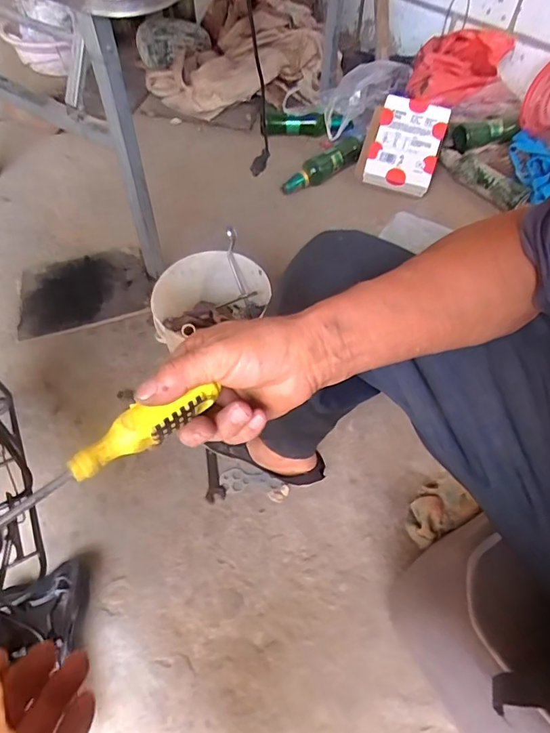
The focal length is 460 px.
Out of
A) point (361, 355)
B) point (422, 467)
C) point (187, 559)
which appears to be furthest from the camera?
point (422, 467)

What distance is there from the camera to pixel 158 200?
127.1cm

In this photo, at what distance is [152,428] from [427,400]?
0.821 feet

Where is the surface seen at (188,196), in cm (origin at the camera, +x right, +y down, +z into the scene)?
(-24.1, -47.3, 129.4)

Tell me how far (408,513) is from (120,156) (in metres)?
0.77

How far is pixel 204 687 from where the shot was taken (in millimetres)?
673

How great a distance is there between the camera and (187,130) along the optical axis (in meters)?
1.32

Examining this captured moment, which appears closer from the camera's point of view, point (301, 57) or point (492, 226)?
point (492, 226)

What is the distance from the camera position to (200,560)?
757mm

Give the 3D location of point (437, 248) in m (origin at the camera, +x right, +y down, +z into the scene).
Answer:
(0.129, -0.093, 0.367)

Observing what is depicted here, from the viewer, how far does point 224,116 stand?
51.49 inches

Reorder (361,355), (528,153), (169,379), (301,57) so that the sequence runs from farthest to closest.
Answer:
1. (301,57)
2. (528,153)
3. (361,355)
4. (169,379)

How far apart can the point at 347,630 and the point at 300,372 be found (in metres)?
0.57

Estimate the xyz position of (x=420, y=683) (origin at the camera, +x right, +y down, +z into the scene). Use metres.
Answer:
(0.209, 0.457, 0.668)

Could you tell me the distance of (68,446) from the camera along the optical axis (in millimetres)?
878

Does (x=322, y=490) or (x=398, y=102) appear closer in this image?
(x=322, y=490)

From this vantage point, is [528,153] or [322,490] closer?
[322,490]

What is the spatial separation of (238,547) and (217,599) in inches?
3.24

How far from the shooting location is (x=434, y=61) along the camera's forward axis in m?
1.12

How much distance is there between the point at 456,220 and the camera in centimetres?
114.3

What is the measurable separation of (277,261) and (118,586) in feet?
2.60

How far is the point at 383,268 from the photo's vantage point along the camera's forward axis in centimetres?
44.4

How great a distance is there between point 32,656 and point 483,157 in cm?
131.8
